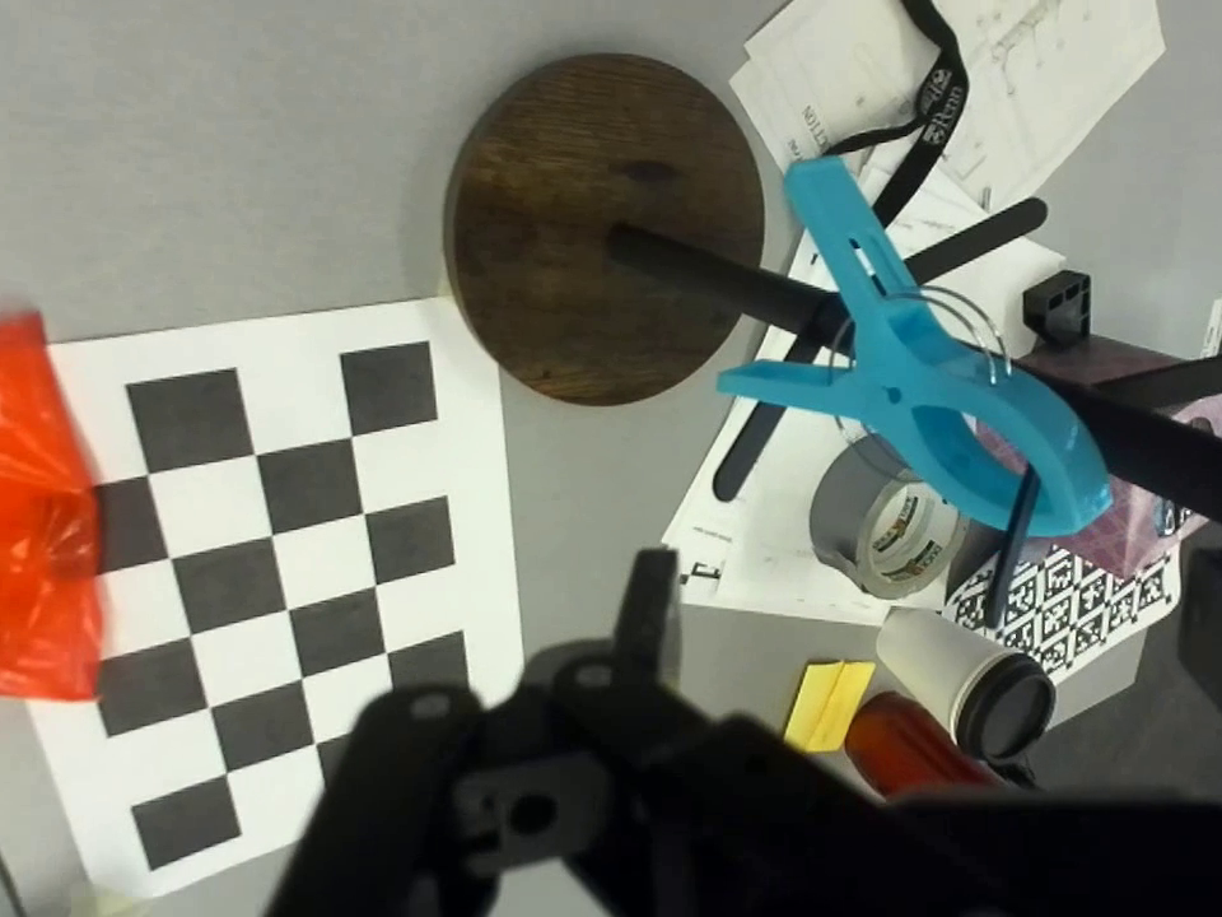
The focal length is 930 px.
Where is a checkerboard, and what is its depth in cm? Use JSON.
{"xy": [293, 441], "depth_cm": 41.4}
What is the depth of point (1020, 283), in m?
0.65
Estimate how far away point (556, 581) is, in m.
0.52
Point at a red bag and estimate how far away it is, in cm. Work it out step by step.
Position in the image: (15, 615)
Edges: (15, 317), (15, 694)
Apparent size = 694 - 317 = 377 px
Physical size ≈ 14.7 cm
Distance from the camera = focal length × physical size / apparent size = 930 × 14.7 / 377 = 36.3 cm
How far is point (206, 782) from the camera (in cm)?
44.6
